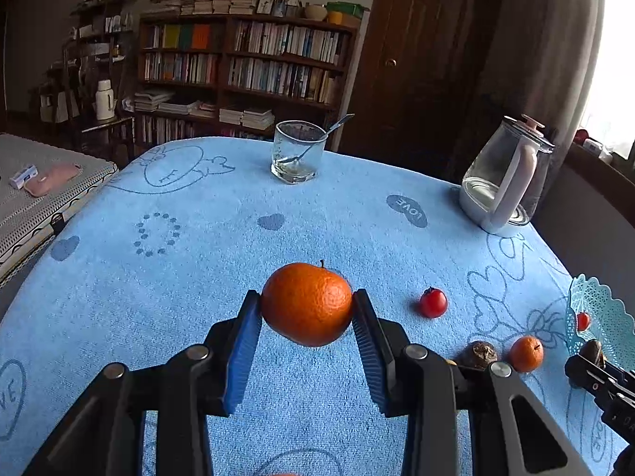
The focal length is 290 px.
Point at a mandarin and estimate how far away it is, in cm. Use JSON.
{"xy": [306, 303], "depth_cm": 10.3}
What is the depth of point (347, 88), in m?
1.767
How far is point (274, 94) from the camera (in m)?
1.748
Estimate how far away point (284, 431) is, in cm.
15.6
